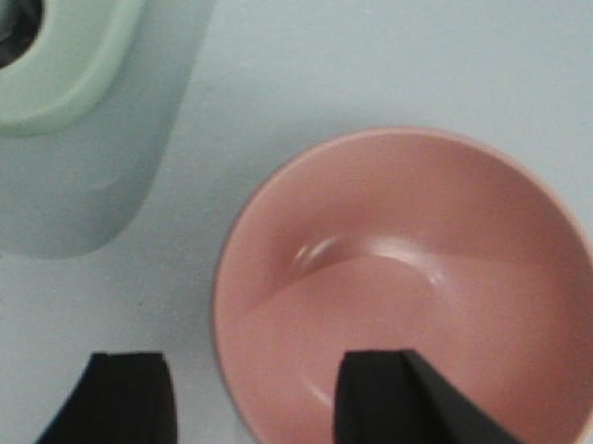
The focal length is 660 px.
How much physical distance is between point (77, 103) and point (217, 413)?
139 millimetres

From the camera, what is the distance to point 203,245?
292 mm

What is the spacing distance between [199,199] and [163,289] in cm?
4.3

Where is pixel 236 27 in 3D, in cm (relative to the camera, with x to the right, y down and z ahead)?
(-2.8, -9.1, 31.1)

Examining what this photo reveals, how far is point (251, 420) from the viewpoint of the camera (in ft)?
0.754

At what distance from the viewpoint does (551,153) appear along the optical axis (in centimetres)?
31.3

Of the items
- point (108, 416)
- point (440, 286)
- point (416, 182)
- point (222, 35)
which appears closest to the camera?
point (108, 416)

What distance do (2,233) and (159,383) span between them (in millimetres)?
215

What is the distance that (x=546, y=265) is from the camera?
24.6 cm

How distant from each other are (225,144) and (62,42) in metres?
0.086

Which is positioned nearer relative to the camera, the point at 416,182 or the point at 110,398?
the point at 110,398

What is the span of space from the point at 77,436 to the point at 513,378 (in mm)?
199

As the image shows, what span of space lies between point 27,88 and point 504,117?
0.207m

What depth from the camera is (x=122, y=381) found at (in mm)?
99

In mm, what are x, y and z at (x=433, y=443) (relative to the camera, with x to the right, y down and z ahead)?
(18, 29, 91)

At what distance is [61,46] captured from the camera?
240mm

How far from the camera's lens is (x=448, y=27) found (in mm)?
320

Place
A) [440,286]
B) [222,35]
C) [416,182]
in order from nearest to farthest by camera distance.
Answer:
[416,182] → [440,286] → [222,35]

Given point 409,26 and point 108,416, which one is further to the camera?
point 409,26

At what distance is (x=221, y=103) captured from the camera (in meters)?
0.304

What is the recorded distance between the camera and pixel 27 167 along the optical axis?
0.952 feet

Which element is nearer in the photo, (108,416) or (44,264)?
(108,416)

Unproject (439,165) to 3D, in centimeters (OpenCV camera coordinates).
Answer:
(5.2, -2.1, 25.0)
